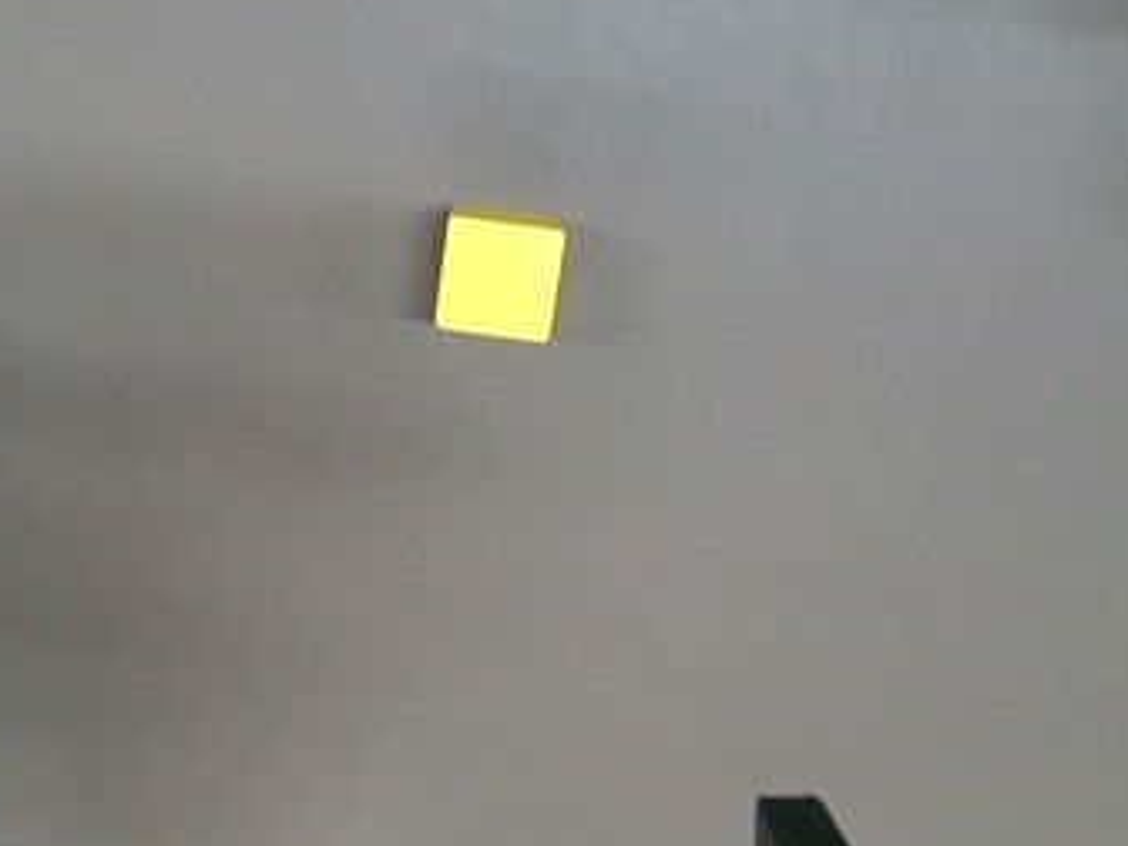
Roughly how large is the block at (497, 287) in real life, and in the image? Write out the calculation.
Physical span ≈ 5.2 cm
Edges: (491, 336), (507, 212)
Span in the image = sqrt((507 - 491)^2 + (336 - 212)^2) = 125 px
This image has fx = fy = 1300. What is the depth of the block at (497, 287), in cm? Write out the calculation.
Distance = focal length * physical span / span in the image = 1300 * 5.2 / 125 = 54.1 cm
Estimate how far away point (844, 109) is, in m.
0.574
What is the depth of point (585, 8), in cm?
56.8
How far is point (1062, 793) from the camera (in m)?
0.645
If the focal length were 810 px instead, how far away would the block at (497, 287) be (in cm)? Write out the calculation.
Distance = focal length * physical span / span in the image = 810 * 5.2 / 125 = 33.7 cm
